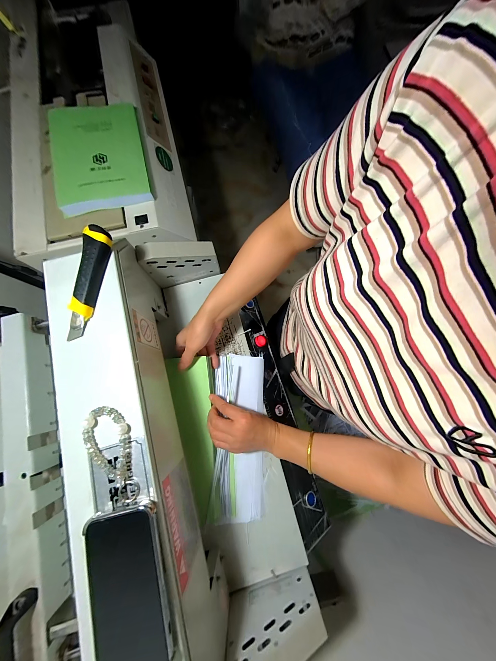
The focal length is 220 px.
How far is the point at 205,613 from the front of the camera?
35.4cm

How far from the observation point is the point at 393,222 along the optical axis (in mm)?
172

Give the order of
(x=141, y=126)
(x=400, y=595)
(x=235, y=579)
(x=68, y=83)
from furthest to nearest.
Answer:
1. (x=68, y=83)
2. (x=141, y=126)
3. (x=400, y=595)
4. (x=235, y=579)

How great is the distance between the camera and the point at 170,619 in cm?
22.3

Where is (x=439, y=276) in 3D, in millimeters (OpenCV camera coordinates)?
(135, -39, 155)

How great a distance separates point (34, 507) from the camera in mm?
366

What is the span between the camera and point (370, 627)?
1.512 feet

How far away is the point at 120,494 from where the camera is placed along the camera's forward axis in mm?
253

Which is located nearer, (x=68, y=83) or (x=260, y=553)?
(x=260, y=553)

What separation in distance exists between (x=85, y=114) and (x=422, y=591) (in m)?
1.448

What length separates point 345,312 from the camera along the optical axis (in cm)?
22.4

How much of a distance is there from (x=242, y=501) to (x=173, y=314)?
0.414m

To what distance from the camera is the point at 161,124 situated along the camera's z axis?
2.296 feet

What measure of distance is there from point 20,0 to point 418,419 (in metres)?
1.630

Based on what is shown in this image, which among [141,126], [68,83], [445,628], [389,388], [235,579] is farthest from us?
[68,83]

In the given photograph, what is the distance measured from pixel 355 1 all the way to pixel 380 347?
7.826ft

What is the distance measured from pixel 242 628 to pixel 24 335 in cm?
64.0

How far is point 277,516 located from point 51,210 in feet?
2.876

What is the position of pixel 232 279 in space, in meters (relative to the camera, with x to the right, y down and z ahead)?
(-0.025, -0.085, 0.365)

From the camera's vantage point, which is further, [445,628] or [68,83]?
[68,83]

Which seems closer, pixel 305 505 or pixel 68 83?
pixel 305 505

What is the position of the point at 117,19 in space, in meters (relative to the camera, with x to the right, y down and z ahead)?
(-0.591, -1.406, 0.990)

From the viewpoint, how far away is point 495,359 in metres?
0.146
